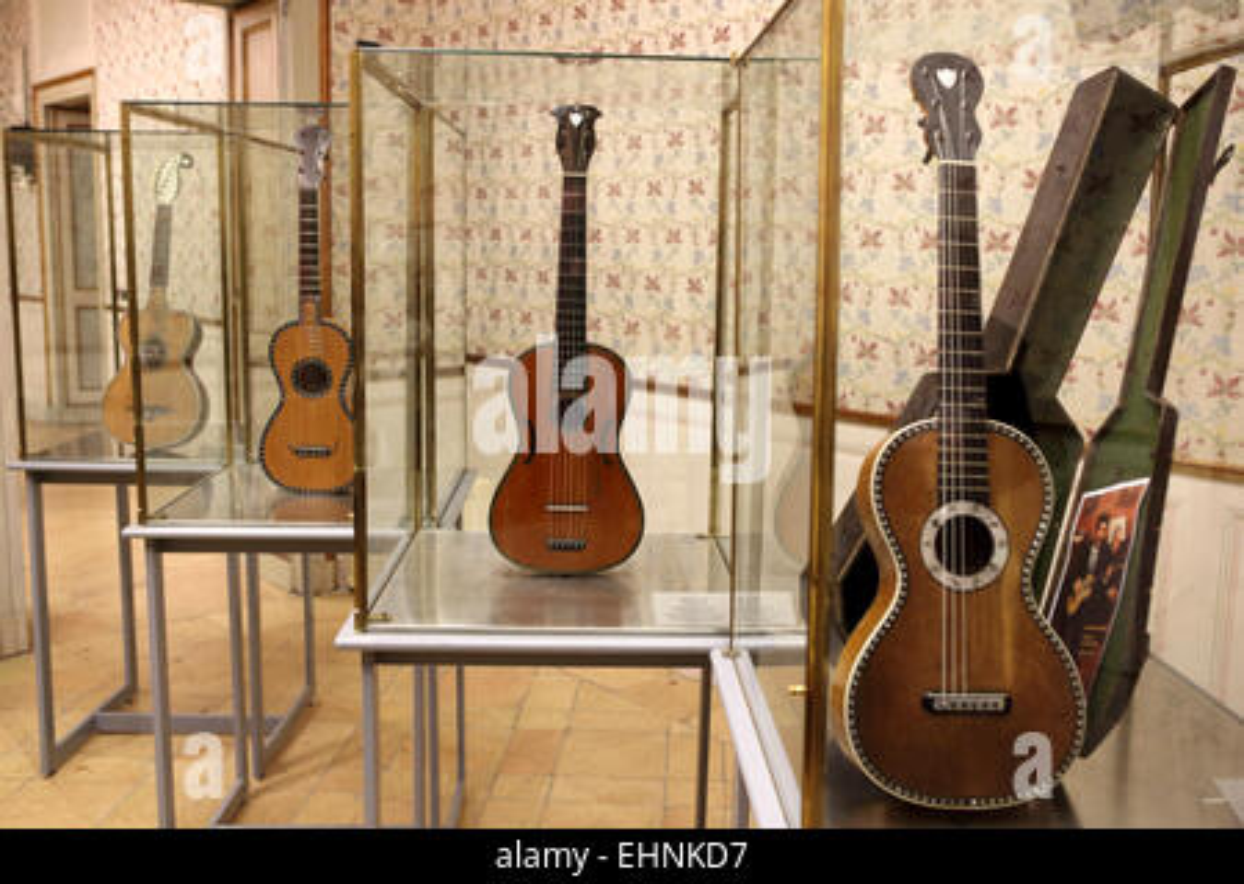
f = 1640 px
**Need the farther of the guitar case @ (1043, 299) and the glass display case @ (496, 310) from the camera.**
The glass display case is further away.

**The guitar string @ (941, 421) or the wooden guitar @ (957, 551): which one's larger?**
The wooden guitar, at its longest.

**Please work out how wide the metal display stand @ (521, 631) is.**
It's about 0.71 meters across.

**Hey, how wide's the glass display case @ (496, 310)?**
I'd estimate 0.69 meters.

